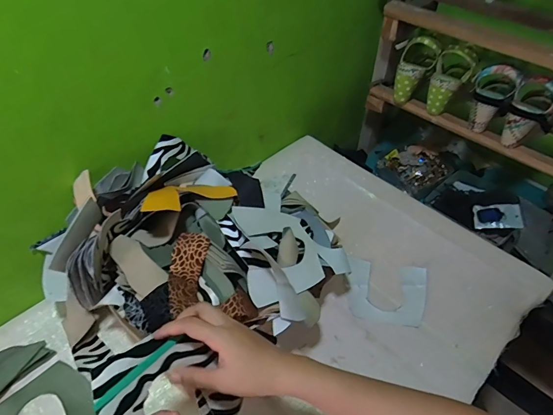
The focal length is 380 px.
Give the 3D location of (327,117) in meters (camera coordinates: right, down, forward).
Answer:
(0.136, -0.238, 1.008)

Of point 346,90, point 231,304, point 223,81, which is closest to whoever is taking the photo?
point 231,304

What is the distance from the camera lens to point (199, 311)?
16.02 inches

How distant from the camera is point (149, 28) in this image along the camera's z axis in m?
0.544

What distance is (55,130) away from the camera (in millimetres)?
527

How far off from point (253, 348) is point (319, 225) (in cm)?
30.3

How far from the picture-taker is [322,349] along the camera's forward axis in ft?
2.016

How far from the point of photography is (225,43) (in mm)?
656

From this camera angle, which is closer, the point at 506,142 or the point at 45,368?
the point at 45,368

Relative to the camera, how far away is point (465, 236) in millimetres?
734

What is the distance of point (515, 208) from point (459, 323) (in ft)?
1.220

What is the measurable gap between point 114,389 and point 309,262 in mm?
314

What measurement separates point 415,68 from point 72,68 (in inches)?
26.14

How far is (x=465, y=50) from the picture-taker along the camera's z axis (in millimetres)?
776

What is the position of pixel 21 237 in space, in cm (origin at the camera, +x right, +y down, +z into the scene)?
(-38.5, 4.5, 57.4)

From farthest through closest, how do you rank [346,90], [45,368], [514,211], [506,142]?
[346,90], [514,211], [506,142], [45,368]

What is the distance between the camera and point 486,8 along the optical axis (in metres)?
0.848

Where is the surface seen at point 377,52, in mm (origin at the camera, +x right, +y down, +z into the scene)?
(255, -390, 958)

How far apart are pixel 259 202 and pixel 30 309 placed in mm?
437

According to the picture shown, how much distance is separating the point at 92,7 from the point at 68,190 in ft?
0.868

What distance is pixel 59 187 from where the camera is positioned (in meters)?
0.572

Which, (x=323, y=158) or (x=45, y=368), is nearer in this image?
(x=45, y=368)

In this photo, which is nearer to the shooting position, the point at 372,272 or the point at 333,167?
the point at 372,272
